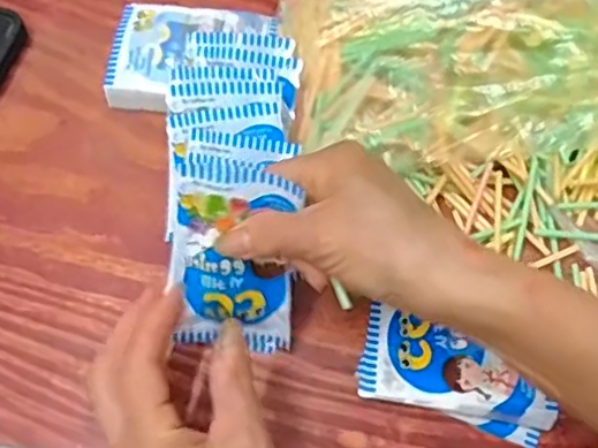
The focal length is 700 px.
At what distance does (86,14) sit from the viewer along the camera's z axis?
49.8 cm

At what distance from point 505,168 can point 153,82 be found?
225 millimetres

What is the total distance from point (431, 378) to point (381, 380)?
0.090 ft

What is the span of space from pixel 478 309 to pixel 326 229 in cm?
7.5

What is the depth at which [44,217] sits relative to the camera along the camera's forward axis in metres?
0.435

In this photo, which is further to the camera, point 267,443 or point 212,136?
point 212,136

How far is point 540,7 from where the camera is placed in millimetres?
404

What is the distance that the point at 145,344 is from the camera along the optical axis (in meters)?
0.315

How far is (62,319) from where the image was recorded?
0.407 meters

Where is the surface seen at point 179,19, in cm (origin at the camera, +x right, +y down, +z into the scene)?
(-7.8, -13.3, 46.3)

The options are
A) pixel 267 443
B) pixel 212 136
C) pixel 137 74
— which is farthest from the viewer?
pixel 137 74

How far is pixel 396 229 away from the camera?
302 millimetres

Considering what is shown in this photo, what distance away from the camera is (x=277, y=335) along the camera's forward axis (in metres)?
0.386

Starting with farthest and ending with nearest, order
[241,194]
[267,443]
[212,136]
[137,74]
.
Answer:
1. [137,74]
2. [212,136]
3. [241,194]
4. [267,443]

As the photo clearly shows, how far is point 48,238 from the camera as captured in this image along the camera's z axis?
42.8 cm

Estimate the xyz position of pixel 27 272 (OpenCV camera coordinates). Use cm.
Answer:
(-15.9, 2.8, 41.9)

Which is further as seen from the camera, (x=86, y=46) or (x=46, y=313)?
(x=86, y=46)

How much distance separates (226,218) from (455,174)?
0.486 feet

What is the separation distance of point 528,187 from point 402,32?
0.390ft

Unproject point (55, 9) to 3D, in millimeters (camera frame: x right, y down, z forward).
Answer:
(-169, -149, 501)

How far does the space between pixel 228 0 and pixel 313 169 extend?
0.224 metres

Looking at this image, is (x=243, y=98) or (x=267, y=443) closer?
(x=267, y=443)

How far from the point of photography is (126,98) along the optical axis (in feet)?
1.495
